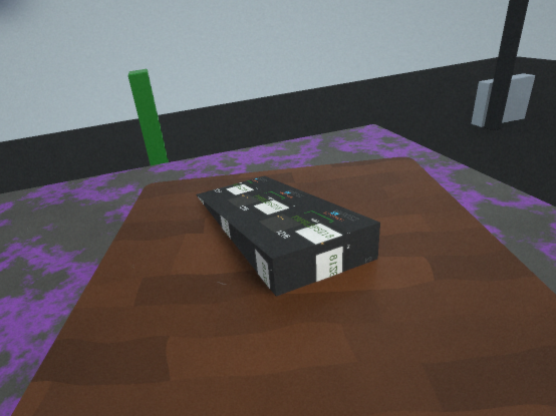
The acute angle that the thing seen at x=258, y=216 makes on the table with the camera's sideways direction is 63°.
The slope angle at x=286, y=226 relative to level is 9°.
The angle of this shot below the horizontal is 27°.
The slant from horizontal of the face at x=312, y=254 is 90°.
